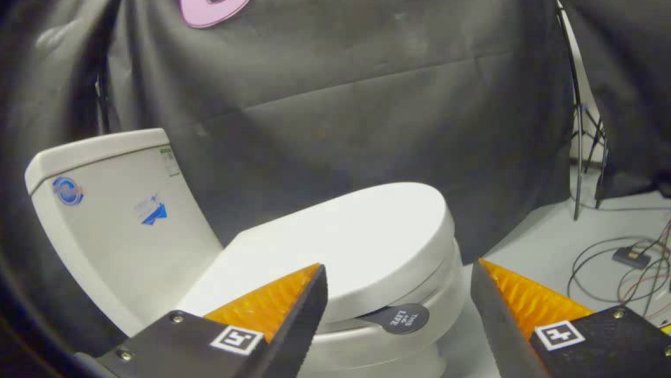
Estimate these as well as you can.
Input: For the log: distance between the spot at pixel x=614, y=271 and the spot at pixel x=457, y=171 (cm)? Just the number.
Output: 59
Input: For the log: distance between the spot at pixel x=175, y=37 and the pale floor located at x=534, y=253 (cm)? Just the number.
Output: 140
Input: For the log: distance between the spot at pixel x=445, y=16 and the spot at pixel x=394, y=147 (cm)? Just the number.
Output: 47
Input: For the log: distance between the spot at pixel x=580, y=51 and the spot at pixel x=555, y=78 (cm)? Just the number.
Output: 23
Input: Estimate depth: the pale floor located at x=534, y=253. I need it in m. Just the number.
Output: 0.71
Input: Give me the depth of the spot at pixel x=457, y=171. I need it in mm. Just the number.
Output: 756
